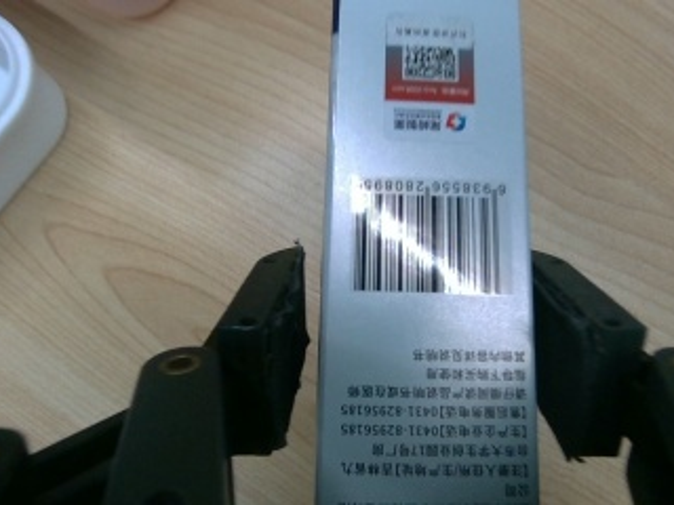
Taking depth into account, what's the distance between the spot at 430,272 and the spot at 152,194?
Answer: approximately 129 millimeters
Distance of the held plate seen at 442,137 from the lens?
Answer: held plate not visible
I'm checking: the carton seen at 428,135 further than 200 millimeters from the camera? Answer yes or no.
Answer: no
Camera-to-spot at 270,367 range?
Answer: approximately 75 millimeters
